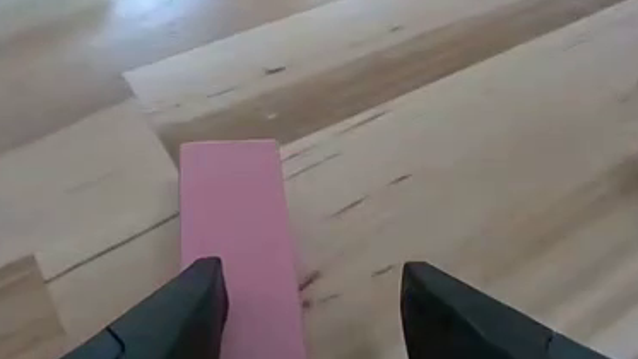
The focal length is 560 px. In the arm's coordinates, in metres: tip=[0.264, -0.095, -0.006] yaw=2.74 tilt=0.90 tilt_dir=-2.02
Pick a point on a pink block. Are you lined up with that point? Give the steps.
Pink block: pixel (245, 308)
Spot straight below the gripper: (309, 310)
Offset right in the picture ≈ -0.013 m
Offset up in the picture ≈ -0.002 m
Picture right, in the arm's axes = (cos(yaw), sin(yaw)) = (cos(2.74), sin(2.74)) = (-0.920, 0.391)
Picture up, in the arm's axes = (-sin(yaw), cos(yaw)) = (-0.391, -0.920)
Move = offset right × picture right + offset up × picture up = -0.013 × (-0.920, 0.391) + (-0.002) × (-0.391, -0.920) = (0.013, -0.003) m
New position = tip + move = (0.264, -0.095) + (0.013, -0.003) = (0.277, -0.098) m
Length of the move = √(0.013² + (-0.003)²) = 0.013 m
Lined up (within 0.02 m)? 0.013 < 0.02, so yes
